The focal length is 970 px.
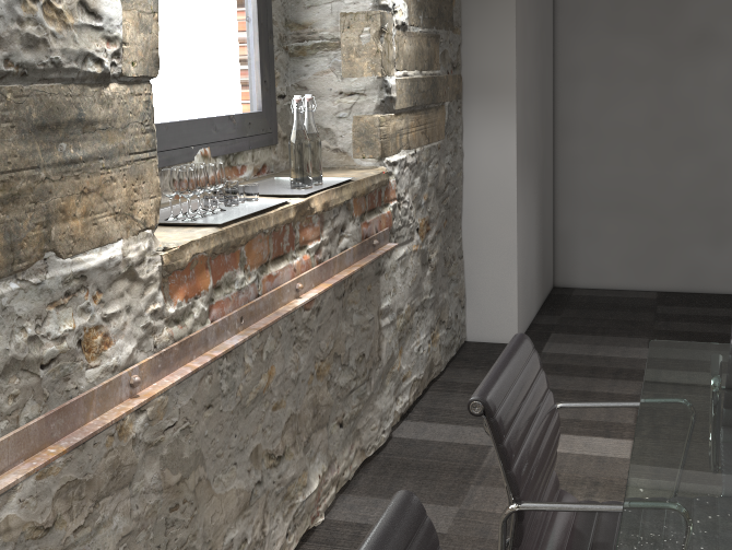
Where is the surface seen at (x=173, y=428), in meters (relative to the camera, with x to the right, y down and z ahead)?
(-0.45, 0.35, 2.28)

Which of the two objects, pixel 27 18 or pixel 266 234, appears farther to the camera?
pixel 266 234

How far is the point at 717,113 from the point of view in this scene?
582 centimetres

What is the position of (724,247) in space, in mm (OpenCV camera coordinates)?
(2229, -170, 5979)

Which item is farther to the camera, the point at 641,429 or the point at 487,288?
the point at 487,288

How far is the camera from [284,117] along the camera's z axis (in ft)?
12.3

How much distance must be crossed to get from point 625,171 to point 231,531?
4247 millimetres

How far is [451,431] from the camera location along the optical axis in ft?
12.9

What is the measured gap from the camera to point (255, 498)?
8.87 feet

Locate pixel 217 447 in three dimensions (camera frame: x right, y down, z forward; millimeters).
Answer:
(-377, 439, 2504)

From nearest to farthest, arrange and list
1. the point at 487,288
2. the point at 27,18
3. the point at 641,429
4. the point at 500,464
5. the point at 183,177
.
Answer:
the point at 27,18 < the point at 500,464 < the point at 641,429 < the point at 183,177 < the point at 487,288

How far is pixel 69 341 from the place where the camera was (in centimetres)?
187

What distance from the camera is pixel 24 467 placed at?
67.2 inches

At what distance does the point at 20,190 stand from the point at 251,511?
1.28 m

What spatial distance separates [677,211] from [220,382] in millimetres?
4286

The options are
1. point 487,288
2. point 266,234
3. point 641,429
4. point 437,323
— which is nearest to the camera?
point 641,429

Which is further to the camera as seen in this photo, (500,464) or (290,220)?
(290,220)

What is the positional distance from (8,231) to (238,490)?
1.15m

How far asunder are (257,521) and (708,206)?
419cm

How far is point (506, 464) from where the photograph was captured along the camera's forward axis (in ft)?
6.02

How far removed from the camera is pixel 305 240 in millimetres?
2978

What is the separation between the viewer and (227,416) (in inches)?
99.7

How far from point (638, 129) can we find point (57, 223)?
15.8 feet
